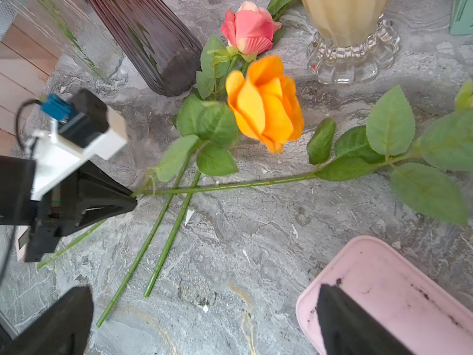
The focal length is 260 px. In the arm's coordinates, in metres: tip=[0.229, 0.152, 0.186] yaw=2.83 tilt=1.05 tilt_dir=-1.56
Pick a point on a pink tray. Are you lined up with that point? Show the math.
Pink tray: at (414, 304)
Where the gripper would land if lowered vertically: (298, 303)
Error right in the image ≈ 0.077 m
Error up in the image ≈ 0.000 m
Image right, in the arm's axes = (cos(yaw), sin(yaw)) = (cos(2.83), sin(2.83)) = (-0.952, 0.307)
Image up, in the arm's axes = (-sin(yaw), cos(yaw)) = (-0.307, -0.952)
Move = error right × image right + error up × image up = 0.077 × (-0.952, 0.307) + 0.000 × (-0.307, -0.952) = (-0.073, 0.024) m
New position = tip + move = (0.229, 0.152) + (-0.073, 0.024) = (0.156, 0.176) m
Distance to move = √((-0.073)² + 0.024²) = 0.077 m
Lined up (within 0.02 m)? 0.077 ≥ 0.02, so no
